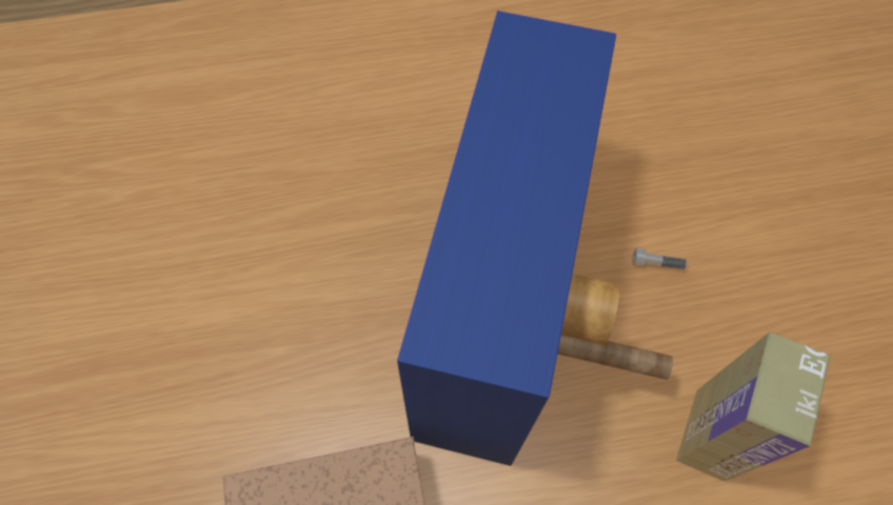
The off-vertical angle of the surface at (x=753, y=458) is 0°.
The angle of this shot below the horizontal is 64°.
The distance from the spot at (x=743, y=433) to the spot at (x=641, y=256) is 11.8 centimeters.
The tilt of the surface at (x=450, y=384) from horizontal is 90°.
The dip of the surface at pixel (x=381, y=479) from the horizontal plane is 0°.
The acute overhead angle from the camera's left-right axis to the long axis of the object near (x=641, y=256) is 10°.
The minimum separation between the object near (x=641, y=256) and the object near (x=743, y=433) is 6.1 centimeters.
